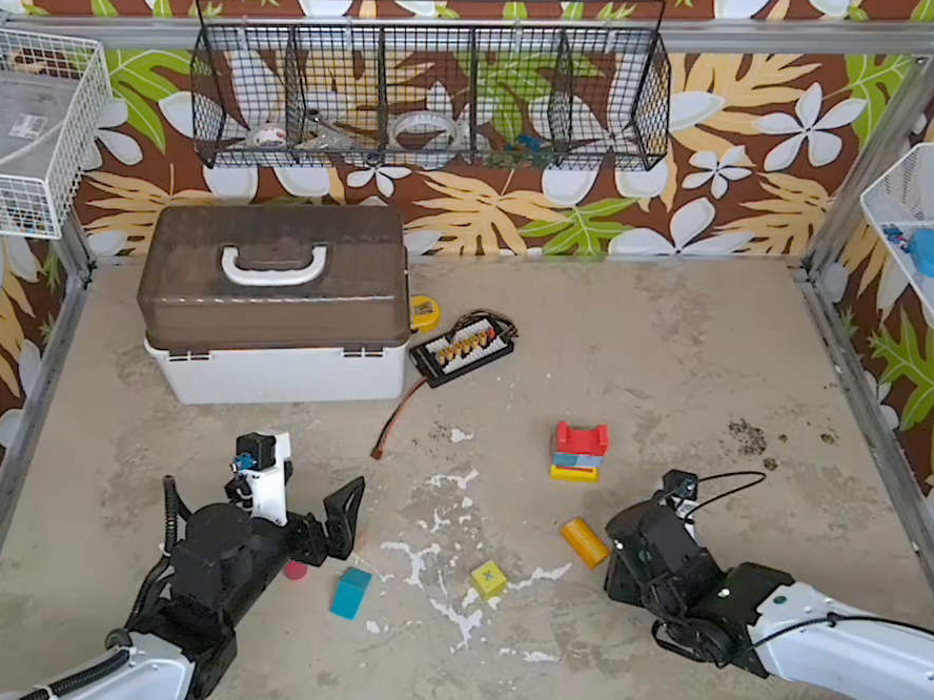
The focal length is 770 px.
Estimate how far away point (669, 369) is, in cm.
110.1
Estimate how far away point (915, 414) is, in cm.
103.8
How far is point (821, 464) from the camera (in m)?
1.007
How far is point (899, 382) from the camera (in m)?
1.070
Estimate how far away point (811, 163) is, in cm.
112.7
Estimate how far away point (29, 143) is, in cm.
85.4
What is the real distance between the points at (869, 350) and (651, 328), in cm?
32.4
